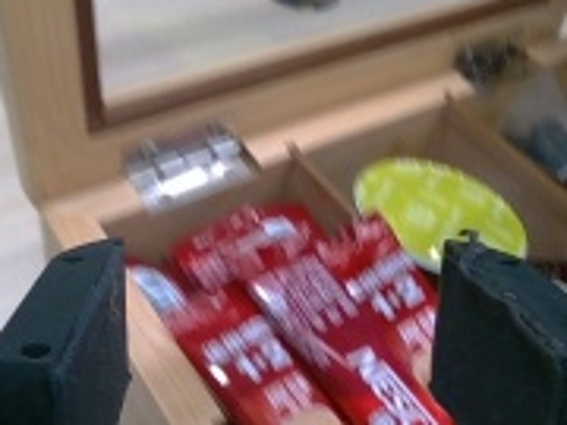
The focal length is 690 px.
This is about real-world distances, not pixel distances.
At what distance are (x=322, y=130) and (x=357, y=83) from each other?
0.024 m

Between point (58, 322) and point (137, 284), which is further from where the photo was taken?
point (137, 284)

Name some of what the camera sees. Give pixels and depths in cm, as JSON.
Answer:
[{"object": "red sachets", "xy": [348, 404], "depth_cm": 15.8}]

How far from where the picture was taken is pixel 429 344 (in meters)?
0.175

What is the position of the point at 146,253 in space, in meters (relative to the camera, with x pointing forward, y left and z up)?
(0.200, 0.041, -0.012)

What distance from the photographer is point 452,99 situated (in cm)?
25.4

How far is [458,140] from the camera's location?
253 mm

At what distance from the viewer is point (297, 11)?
1.396 feet

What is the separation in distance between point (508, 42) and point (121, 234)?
17.4 centimetres

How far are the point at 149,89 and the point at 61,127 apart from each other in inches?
1.15

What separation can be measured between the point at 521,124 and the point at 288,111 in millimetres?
87

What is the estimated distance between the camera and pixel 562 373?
0.072m

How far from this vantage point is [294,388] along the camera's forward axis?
6.31 inches

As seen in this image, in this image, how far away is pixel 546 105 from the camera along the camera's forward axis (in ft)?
0.842

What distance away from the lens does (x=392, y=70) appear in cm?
24.5

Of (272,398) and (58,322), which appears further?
(272,398)

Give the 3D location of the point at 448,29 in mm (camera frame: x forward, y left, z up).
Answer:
(255, -58, 65)
